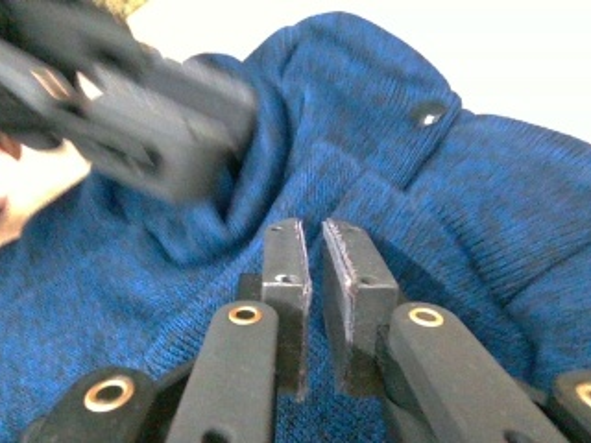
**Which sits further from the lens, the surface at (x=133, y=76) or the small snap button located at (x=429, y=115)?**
The farther one is the surface at (x=133, y=76).

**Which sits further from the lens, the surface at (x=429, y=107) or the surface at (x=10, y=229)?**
The farther one is the surface at (x=10, y=229).

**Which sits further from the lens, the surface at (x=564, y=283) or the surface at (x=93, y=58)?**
The farther one is the surface at (x=93, y=58).

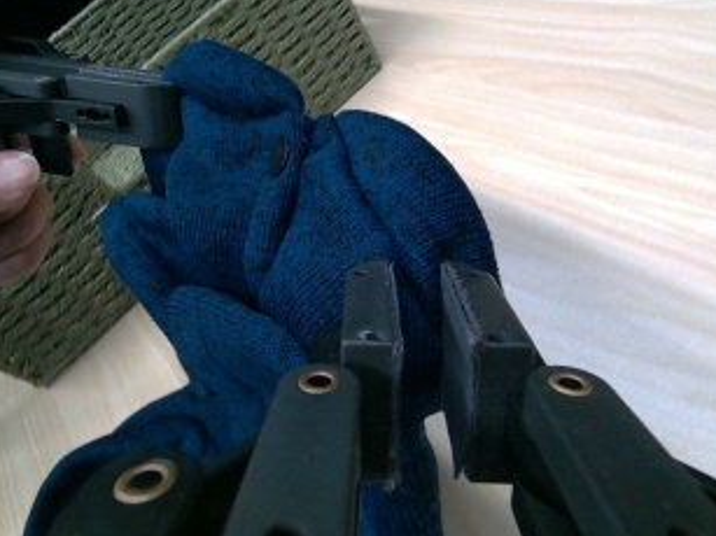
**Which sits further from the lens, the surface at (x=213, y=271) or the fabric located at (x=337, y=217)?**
The farther one is the surface at (x=213, y=271).

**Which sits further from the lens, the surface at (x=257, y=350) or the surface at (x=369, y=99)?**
The farther one is the surface at (x=369, y=99).

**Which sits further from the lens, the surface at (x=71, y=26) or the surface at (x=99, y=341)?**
The farther one is the surface at (x=71, y=26).

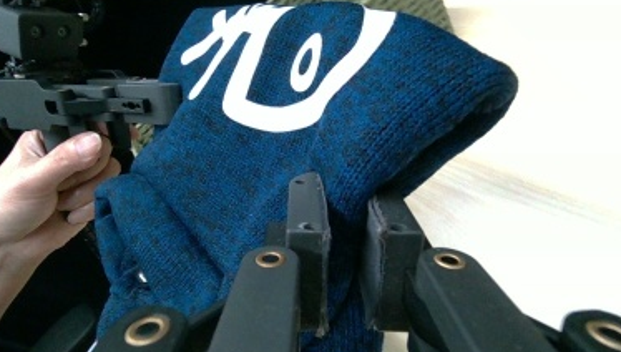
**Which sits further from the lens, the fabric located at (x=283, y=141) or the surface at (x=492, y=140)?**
The farther one is the surface at (x=492, y=140).

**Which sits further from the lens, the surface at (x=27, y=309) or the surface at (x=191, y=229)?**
The farther one is the surface at (x=27, y=309).

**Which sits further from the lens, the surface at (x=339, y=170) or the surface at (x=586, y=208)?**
The farther one is the surface at (x=586, y=208).

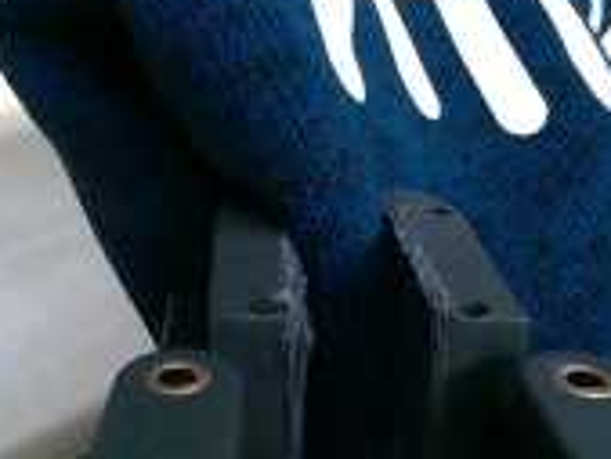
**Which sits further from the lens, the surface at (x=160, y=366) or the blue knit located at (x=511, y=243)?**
The farther one is the blue knit located at (x=511, y=243).

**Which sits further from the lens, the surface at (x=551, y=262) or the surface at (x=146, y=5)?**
The farther one is the surface at (x=551, y=262).

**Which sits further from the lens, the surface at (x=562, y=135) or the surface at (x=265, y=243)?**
The farther one is the surface at (x=562, y=135).

